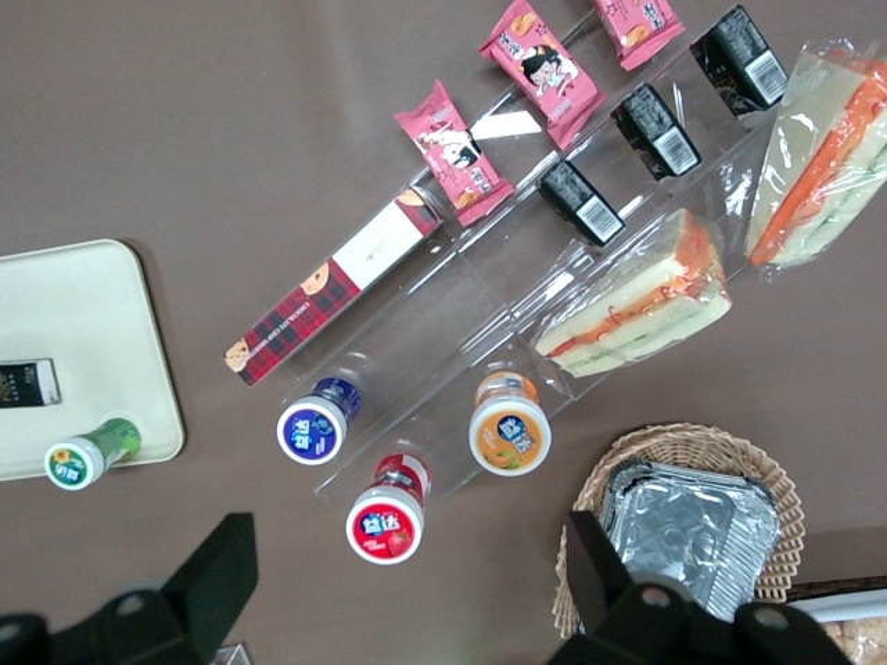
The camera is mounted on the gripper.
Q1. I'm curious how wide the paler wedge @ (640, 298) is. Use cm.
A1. about 6.7 cm

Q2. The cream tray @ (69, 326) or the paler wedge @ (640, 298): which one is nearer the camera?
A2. the paler wedge

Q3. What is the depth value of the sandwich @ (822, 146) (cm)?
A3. about 32.4 cm

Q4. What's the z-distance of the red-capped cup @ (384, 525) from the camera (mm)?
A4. about 383 mm

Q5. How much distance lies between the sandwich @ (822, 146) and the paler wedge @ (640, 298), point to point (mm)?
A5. about 143 mm

